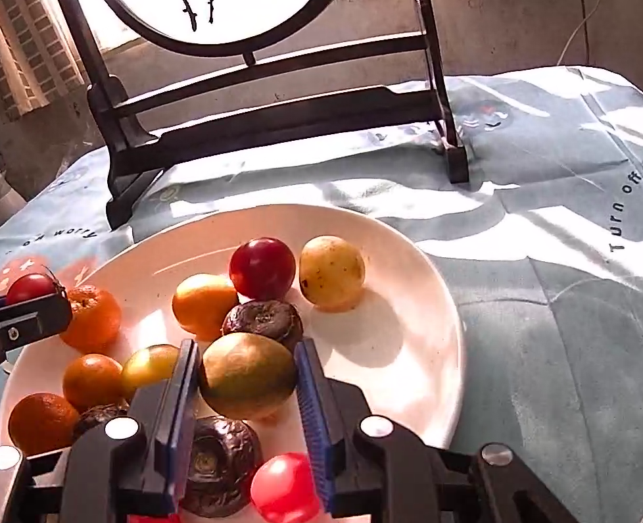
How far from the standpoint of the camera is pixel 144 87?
970mm

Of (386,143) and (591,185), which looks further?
(386,143)

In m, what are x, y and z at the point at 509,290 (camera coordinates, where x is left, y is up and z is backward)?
(-0.109, -0.017, -0.214)

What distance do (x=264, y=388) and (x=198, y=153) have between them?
351 mm

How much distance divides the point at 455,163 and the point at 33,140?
1.39m

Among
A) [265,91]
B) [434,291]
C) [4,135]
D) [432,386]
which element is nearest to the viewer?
[432,386]

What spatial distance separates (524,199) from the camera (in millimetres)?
271

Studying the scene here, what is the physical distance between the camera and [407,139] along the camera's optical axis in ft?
1.31

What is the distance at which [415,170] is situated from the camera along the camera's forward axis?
1.112ft

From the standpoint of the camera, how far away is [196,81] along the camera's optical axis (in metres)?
0.36

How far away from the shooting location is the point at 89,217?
0.41 meters

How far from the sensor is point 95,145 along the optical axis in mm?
958

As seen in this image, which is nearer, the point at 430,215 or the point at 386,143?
the point at 430,215

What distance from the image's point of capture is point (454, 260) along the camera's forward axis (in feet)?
0.82

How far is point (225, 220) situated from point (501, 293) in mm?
193

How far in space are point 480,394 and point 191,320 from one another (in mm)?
157

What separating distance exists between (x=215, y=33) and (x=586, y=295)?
0.37m

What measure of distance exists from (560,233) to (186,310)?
237mm

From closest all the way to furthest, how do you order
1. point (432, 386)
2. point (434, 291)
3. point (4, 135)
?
point (432, 386), point (434, 291), point (4, 135)

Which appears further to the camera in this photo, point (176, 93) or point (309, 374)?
point (176, 93)

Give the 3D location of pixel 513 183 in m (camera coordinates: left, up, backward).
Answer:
(-0.153, 0.058, -0.289)

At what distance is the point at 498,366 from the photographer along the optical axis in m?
0.18

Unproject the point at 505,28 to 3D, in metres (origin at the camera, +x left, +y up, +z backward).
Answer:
(-0.470, 0.542, -0.785)
